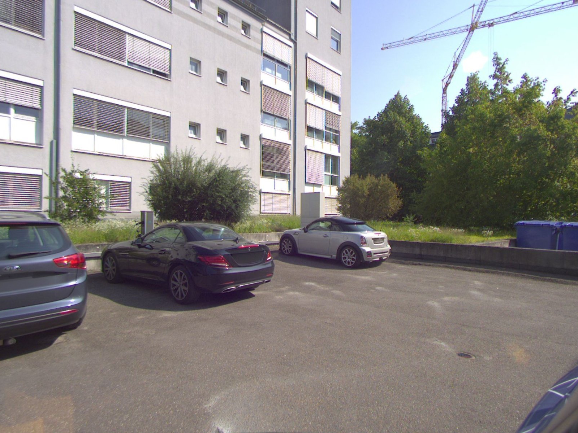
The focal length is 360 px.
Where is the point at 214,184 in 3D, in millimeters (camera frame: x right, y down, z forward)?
(-2606, -1089, 12390)

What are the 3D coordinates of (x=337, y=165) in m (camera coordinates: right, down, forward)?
(3.74, -3.80, 27.86)

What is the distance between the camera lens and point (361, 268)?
32.6ft

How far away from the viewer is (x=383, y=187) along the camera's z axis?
21.7 meters

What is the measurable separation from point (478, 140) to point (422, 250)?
34.6ft

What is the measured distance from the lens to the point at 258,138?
20755 mm

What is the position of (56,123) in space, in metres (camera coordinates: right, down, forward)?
(-8.53, -3.29, 12.71)

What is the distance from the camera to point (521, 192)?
1886 centimetres

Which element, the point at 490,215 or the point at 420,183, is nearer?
the point at 490,215

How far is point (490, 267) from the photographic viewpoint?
9510mm

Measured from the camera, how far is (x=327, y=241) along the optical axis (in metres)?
10.8

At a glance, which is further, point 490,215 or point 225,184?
point 490,215

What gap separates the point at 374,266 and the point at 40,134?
12.3m

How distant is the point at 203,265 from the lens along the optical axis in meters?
5.58

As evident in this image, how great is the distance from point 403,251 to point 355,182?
1119 cm

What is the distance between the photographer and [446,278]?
8526 millimetres

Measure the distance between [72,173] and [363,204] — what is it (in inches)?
623

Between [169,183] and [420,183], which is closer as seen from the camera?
[169,183]

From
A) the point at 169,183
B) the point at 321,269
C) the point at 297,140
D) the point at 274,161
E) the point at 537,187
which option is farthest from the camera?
the point at 297,140

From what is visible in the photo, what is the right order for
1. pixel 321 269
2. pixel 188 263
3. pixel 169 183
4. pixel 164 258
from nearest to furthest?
pixel 188 263 < pixel 164 258 < pixel 321 269 < pixel 169 183

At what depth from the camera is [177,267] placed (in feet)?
19.3

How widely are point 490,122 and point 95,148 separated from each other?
17737 millimetres

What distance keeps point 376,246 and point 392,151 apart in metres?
31.6
